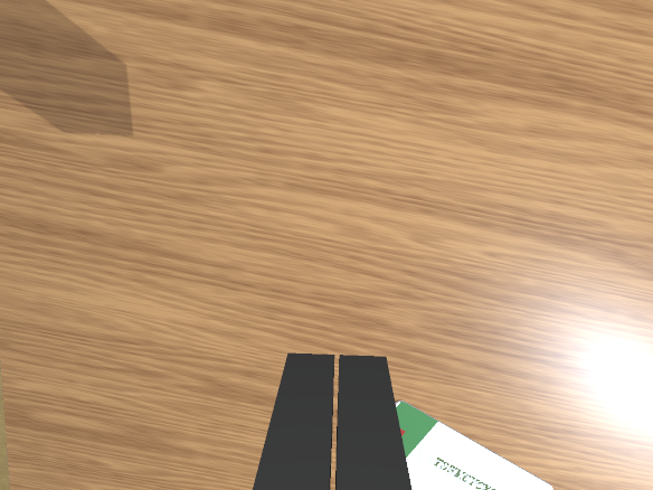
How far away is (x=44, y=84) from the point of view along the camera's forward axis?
0.144 meters

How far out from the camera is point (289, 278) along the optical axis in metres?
0.158

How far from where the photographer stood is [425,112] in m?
0.137

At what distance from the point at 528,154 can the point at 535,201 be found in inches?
0.68

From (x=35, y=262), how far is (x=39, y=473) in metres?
0.114

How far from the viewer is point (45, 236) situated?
16.0cm

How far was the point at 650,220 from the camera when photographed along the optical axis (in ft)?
0.464

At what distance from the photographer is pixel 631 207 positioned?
0.462ft

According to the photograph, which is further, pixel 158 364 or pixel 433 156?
pixel 158 364

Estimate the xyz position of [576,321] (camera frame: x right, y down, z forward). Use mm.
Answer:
(99, 30, 154)

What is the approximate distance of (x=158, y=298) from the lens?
165mm

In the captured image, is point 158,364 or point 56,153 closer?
point 56,153

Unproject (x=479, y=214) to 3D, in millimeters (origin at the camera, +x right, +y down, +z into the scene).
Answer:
(57, -11, 145)

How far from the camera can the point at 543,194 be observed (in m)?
0.142

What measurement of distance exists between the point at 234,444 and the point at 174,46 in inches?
6.60

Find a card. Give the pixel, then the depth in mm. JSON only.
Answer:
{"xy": [463, 474], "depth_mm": 178}

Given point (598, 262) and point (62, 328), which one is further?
point (62, 328)

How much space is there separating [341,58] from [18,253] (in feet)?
0.490
